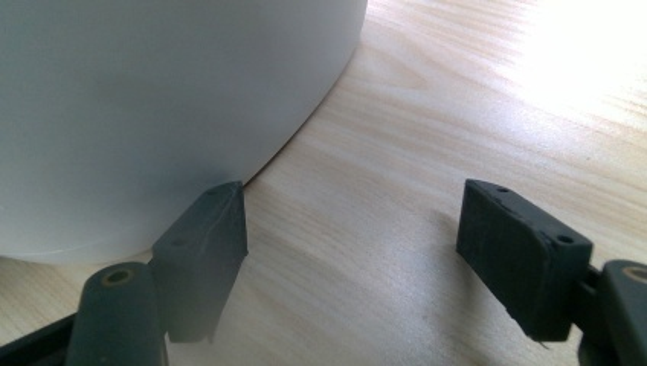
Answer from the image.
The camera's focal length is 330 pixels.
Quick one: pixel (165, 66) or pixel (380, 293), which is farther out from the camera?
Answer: My answer is pixel (380, 293).
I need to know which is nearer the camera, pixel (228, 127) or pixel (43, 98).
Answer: Pixel (43, 98) is closest.
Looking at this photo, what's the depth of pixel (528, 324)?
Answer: 2.6 inches or so.
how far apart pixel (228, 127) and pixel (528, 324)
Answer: Roughly 3.7 inches in a straight line.
